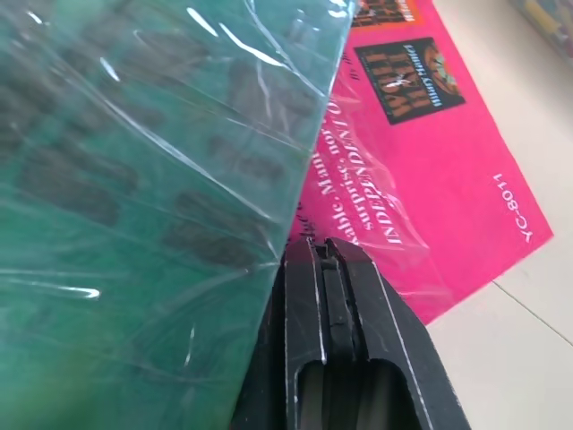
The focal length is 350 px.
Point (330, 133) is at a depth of 11.5 cm.
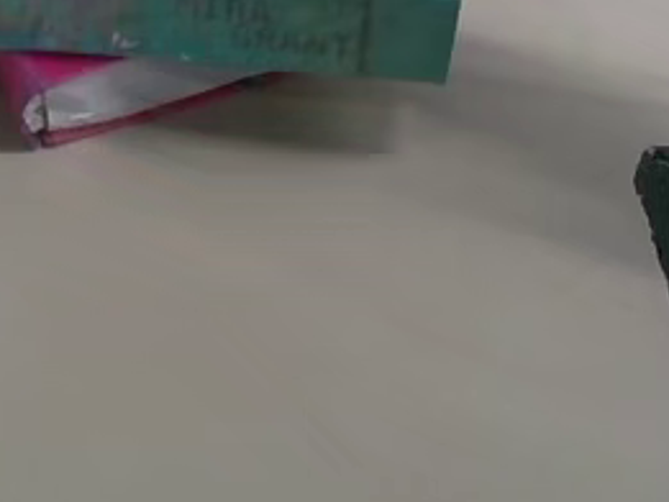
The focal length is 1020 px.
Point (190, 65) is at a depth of 32.3 cm.
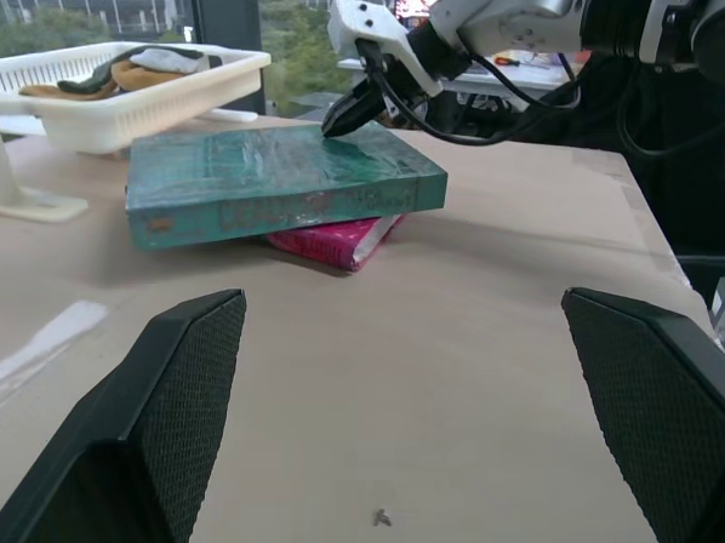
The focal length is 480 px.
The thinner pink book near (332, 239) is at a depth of 34.6 cm.
